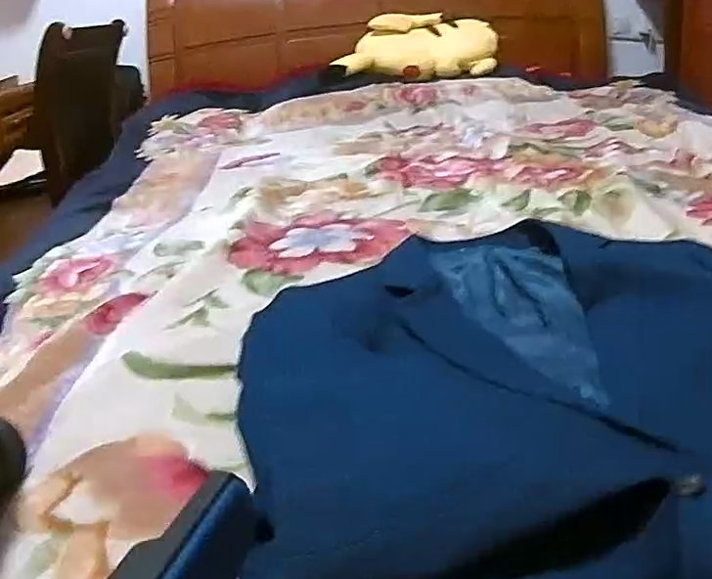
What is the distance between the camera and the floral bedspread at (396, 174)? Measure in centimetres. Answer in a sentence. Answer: The floral bedspread at (396, 174) lies at roughly 88.2 cm from the camera.
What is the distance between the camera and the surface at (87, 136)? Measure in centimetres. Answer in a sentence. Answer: The surface at (87, 136) lies at roughly 120.9 cm from the camera.
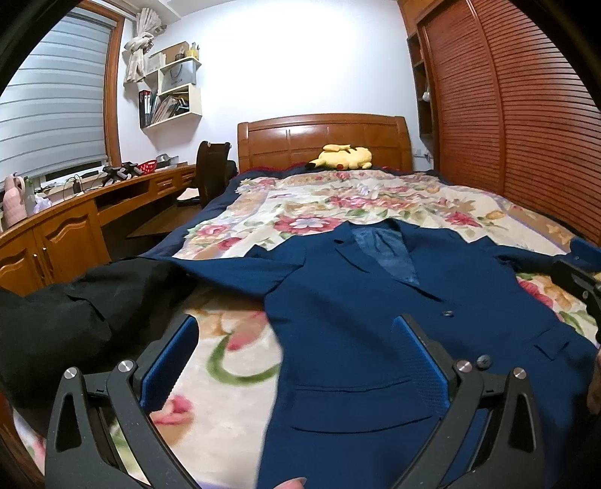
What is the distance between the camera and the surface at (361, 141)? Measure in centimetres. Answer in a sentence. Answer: The surface at (361, 141) lies at roughly 157.9 cm from the camera.
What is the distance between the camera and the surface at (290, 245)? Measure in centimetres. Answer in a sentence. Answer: The surface at (290, 245) lies at roughly 45.2 cm from the camera.
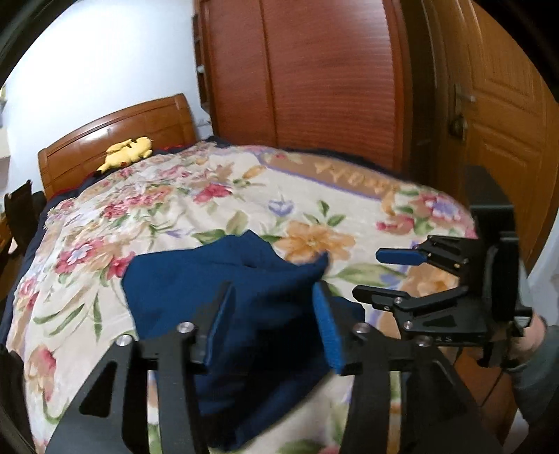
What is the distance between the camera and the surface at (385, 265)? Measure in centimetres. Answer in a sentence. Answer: The surface at (385, 265) lies at roughly 32.3 cm from the camera.
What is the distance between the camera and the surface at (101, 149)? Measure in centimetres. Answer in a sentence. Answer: The surface at (101, 149) lies at roughly 113.1 cm from the camera.
